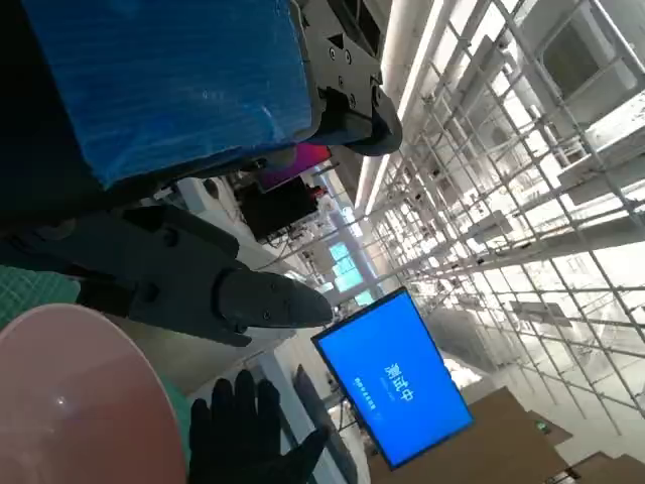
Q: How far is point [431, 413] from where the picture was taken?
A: 1.246 m.
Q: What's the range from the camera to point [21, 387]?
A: 0.270 m.
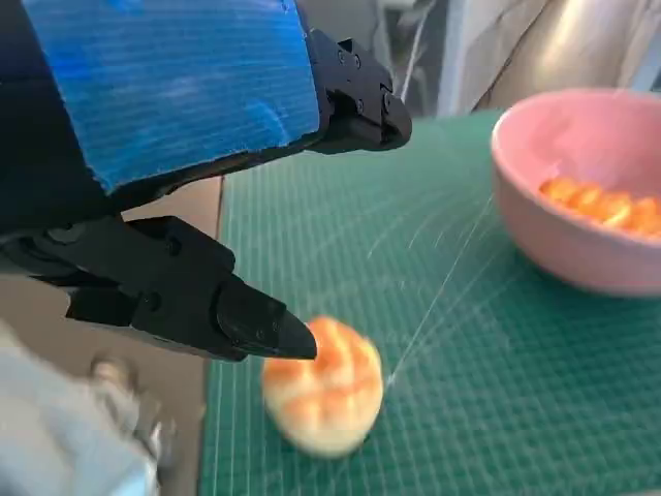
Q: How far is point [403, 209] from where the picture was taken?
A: 0.389 m.
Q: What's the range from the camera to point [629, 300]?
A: 0.300 m.
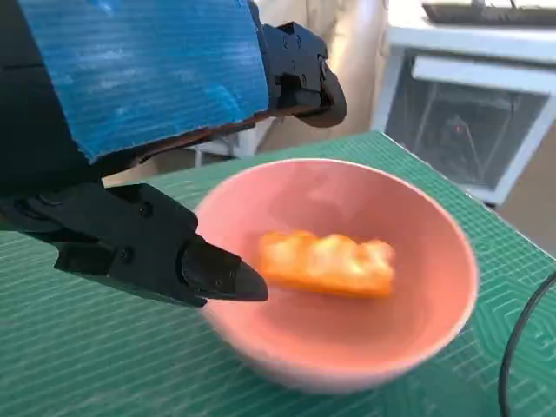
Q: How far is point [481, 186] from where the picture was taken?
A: 1.275 m.
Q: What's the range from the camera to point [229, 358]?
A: 0.264 m.
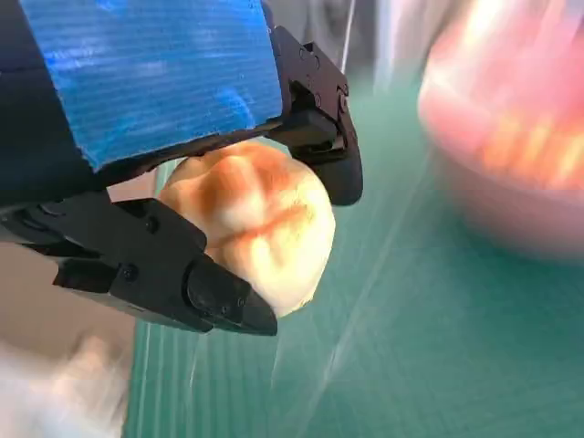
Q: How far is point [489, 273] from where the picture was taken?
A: 0.255 m.
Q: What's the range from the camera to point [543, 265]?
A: 0.255 m.
